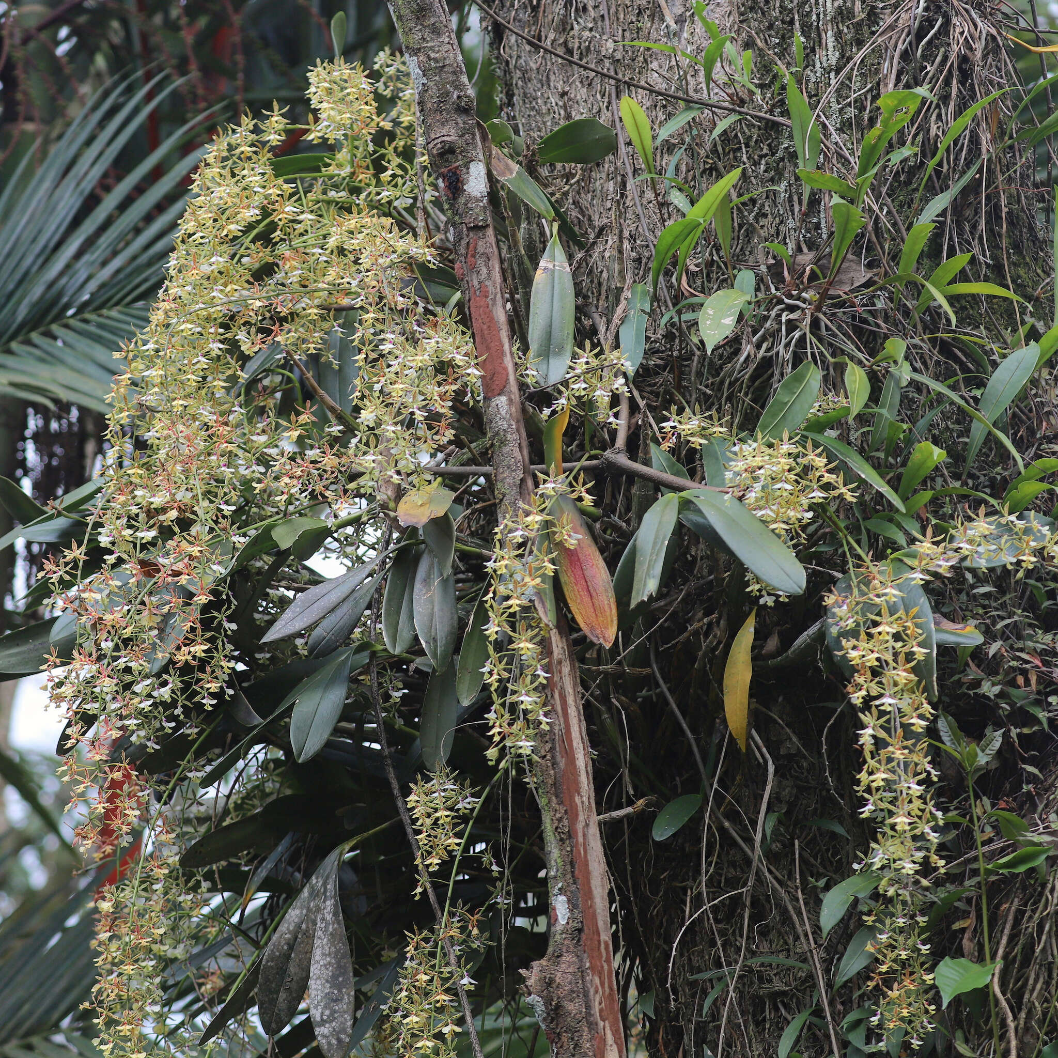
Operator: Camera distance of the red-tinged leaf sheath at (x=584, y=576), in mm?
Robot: 1282 millimeters from the camera.
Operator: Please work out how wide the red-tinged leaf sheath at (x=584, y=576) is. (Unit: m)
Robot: It measures about 0.043 meters.
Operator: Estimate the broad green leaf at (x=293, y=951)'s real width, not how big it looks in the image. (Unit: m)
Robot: 0.041 meters, roughly.
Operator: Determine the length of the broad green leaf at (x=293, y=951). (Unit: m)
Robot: Around 0.192 meters long.
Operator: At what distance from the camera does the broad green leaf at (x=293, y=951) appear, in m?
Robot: Depth: 1.414 meters.
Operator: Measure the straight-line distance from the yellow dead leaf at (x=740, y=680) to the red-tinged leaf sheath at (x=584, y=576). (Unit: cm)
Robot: It's about 18.4 centimeters.
